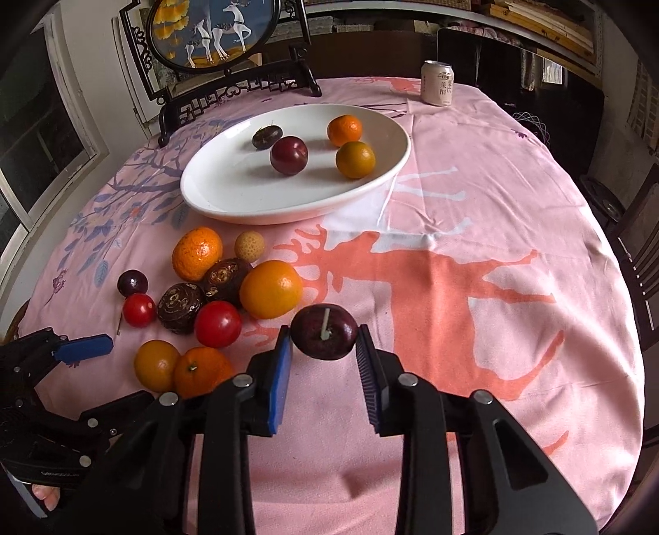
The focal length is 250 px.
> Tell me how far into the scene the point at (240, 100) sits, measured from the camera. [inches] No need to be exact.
21 in
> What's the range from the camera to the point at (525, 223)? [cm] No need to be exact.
18 cm
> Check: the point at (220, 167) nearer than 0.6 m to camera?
yep
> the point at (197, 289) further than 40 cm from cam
nope
